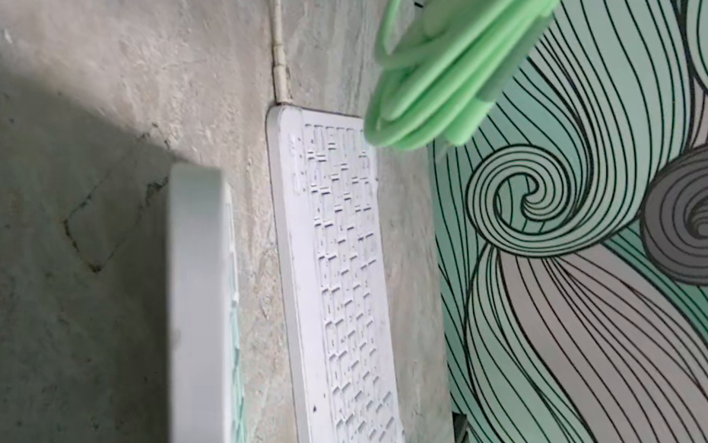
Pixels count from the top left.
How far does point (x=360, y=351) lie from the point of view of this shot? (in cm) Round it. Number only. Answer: 33
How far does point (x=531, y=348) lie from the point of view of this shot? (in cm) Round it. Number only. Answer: 64
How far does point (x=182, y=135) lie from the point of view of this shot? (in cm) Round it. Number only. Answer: 18
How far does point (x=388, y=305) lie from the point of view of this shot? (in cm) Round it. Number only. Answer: 41
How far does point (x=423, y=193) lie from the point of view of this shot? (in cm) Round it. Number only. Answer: 56
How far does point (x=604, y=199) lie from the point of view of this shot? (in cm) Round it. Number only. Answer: 61
